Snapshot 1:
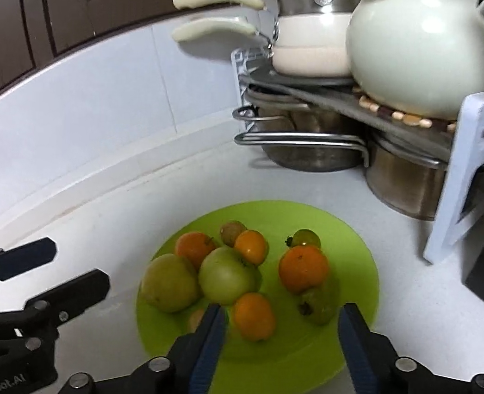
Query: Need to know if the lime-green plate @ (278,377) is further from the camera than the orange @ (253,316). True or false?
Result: false
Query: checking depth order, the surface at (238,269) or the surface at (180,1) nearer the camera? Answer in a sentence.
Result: Of the surface at (180,1) and the surface at (238,269), the one nearer the lens is the surface at (238,269).
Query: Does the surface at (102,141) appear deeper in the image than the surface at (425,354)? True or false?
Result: true
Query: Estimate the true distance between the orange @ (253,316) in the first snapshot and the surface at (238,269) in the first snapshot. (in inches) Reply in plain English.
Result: Straight-line distance, the orange @ (253,316) in the first snapshot to the surface at (238,269) in the first snapshot: 1.5 inches.
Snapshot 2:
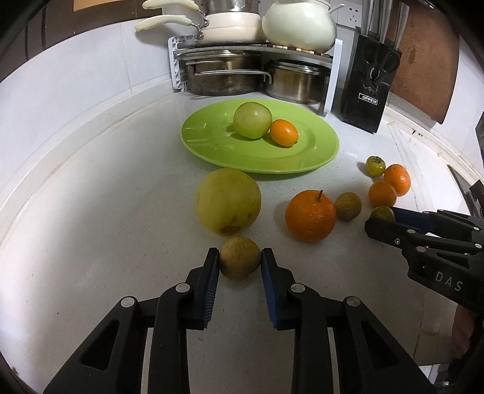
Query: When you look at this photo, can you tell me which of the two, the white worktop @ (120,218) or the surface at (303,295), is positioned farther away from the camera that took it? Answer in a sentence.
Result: Seen from the camera, of the white worktop @ (120,218) and the surface at (303,295) the further one is the white worktop @ (120,218).
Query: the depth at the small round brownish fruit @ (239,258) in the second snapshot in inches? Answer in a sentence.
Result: The z-distance from the camera to the small round brownish fruit @ (239,258) in the second snapshot is 4.2 inches.
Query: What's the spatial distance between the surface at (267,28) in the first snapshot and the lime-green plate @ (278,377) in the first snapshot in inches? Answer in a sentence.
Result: The direct distance between the surface at (267,28) in the first snapshot and the lime-green plate @ (278,377) in the first snapshot works out to 20.3 inches.
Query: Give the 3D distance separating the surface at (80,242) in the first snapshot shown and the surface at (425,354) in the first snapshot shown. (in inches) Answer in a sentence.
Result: The direct distance between the surface at (80,242) in the first snapshot shown and the surface at (425,354) in the first snapshot shown works out to 17.4 inches.
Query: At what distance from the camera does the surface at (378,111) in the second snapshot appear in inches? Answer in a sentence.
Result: The picture puts the surface at (378,111) in the second snapshot at a depth of 10.1 inches.
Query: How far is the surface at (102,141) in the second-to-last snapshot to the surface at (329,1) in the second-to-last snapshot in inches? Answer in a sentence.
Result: The surface at (102,141) in the second-to-last snapshot and the surface at (329,1) in the second-to-last snapshot sit about 15.9 inches from each other.
